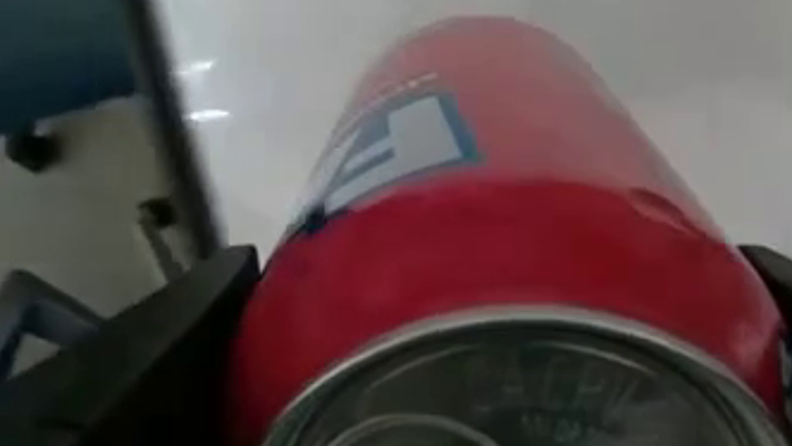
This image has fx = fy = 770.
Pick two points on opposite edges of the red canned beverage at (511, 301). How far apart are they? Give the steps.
Physical span ≈ 5.4 cm
Edge pixels: (251, 301), (771, 301)
Span in pixels = 771 - 251 = 520 px
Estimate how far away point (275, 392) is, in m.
0.075
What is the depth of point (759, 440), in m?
0.073
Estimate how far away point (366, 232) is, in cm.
7.8
